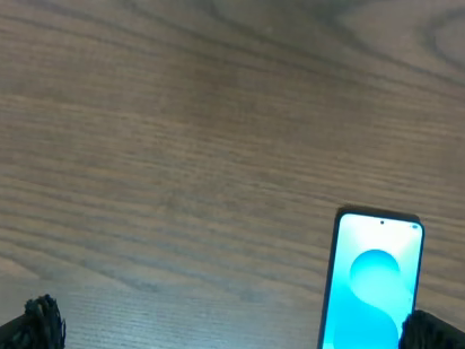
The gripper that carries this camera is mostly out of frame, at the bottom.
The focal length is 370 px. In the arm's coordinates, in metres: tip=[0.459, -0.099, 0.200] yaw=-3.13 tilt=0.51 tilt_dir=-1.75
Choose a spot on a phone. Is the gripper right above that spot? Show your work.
Phone: pixel (376, 258)
Spot straight below the gripper: (204, 254)
Offset right in the image ≈ 0.142 m
Offset up in the image ≈ -0.003 m
Image right, in the arm's axes = (cos(yaw), sin(yaw)) = (cos(-3.13), sin(-3.13)) = (-1.000, -0.012)
Image up, in the arm's axes = (-sin(yaw), cos(yaw)) = (0.012, -1.000)
Move = offset right × image right + offset up × image up = 0.142 × (-1.000, -0.012) + (-0.003) × (0.012, -1.000) = (-0.142, 0.001) m
Goal = tip + move = (0.459, -0.099) + (-0.142, 0.001) = (0.317, -0.098) m
Distance to move = √((-0.142)² + 0.001²) = 0.142 m
Lined up (within 0.02 m)? 0.142 ≥ 0.02, so no
